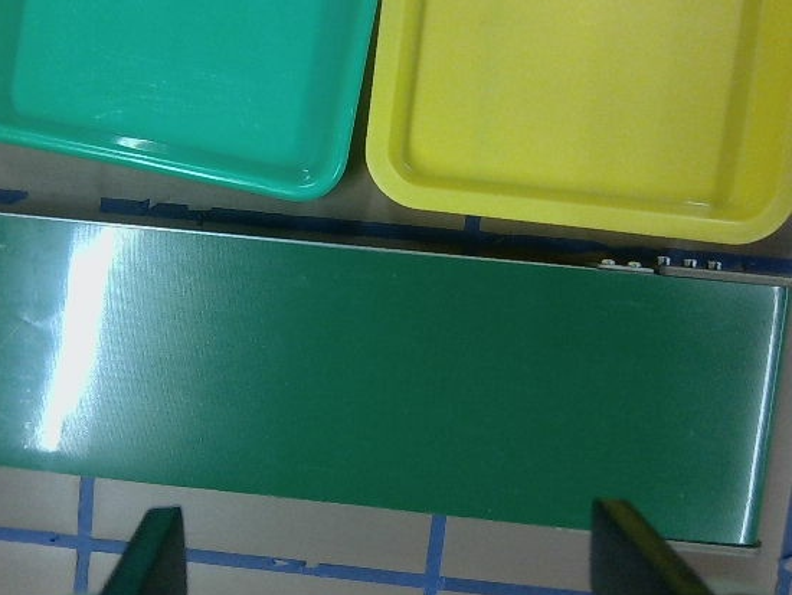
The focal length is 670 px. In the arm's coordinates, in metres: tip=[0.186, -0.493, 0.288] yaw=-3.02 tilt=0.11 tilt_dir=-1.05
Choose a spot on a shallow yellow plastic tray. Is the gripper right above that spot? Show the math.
Shallow yellow plastic tray: pixel (576, 78)
Going straight down, the gripper lands at: (374, 374)
Error right in the picture ≈ 0.134 m
Error up in the picture ≈ 0.177 m
Picture right, in the arm's axes = (cos(yaw), sin(yaw)) = (cos(-3.02), sin(-3.02)) = (-0.993, -0.121)
Picture up, in the arm's axes = (-sin(yaw), cos(yaw)) = (0.121, -0.993)
Move = error right × picture right + error up × picture up = 0.134 × (-0.993, -0.121) + 0.177 × (0.121, -0.993) = (-0.112, -0.192) m
New position = tip + move = (0.186, -0.493) + (-0.112, -0.192) = (0.074, -0.685) m
Distance to move = √((-0.112)² + (-0.192)²) = 0.222 m
Lined up (within 0.02 m)? 0.222 ≥ 0.02, so no
